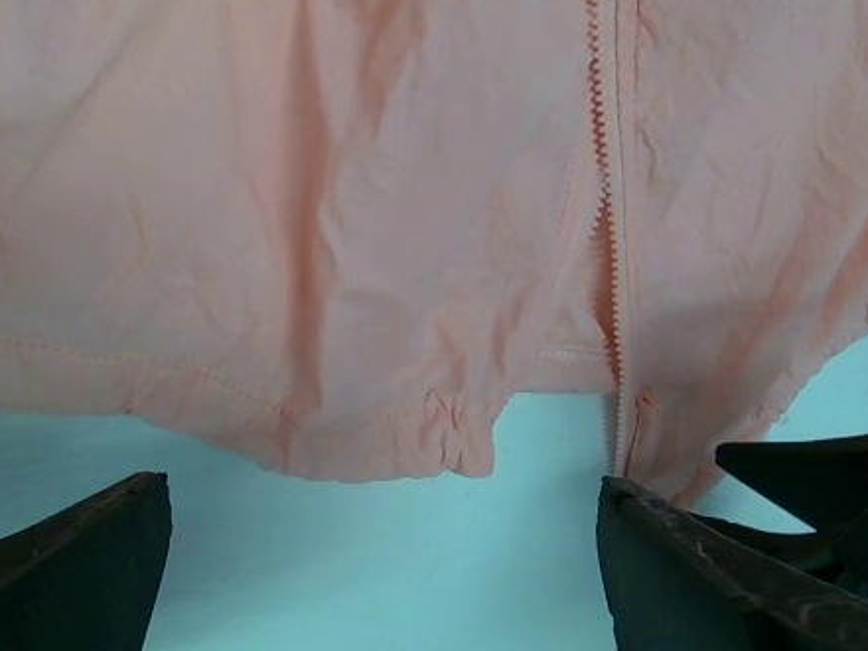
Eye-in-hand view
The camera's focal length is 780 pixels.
lateral gap to the zipper seen at (x=610, y=221) = 7.9 centimeters right
the wrinkled hem seen at (x=186, y=389) horizontal side vs hand = left
axial distance tip to the zipper seen at (x=610, y=221) = 15.3 centimeters
